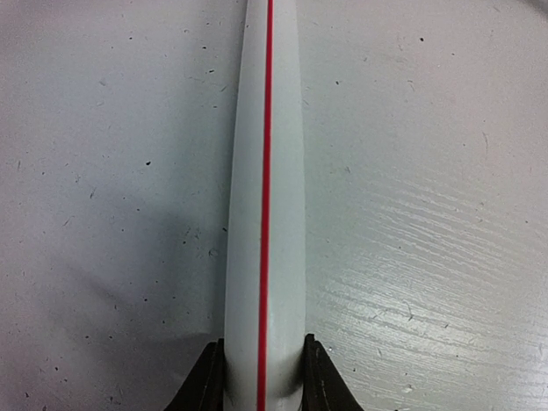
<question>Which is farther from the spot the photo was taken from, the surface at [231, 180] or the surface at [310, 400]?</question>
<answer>the surface at [231, 180]</answer>
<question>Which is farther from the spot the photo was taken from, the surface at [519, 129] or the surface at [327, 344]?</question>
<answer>the surface at [519, 129]</answer>
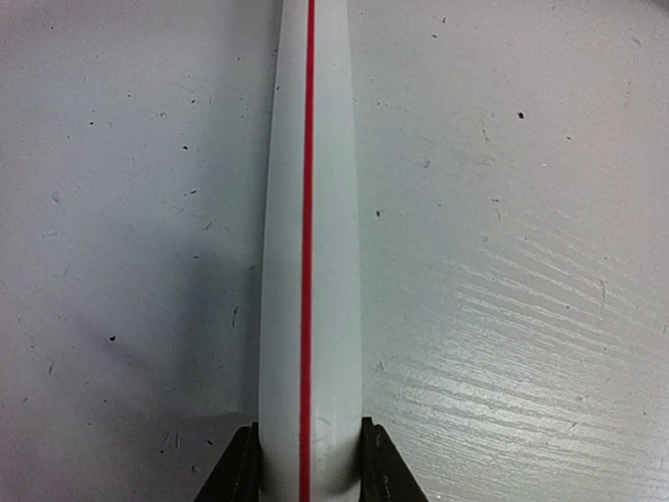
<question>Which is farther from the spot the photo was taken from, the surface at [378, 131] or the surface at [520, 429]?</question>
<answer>the surface at [378, 131]</answer>
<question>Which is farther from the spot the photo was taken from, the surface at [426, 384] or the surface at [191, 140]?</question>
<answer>the surface at [191, 140]</answer>
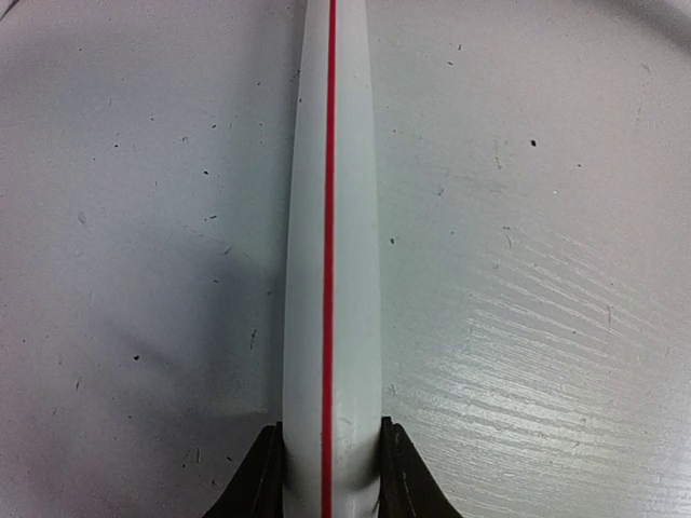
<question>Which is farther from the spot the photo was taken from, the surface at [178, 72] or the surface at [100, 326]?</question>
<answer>the surface at [178, 72]</answer>
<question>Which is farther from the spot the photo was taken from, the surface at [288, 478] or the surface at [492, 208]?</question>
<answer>the surface at [492, 208]</answer>
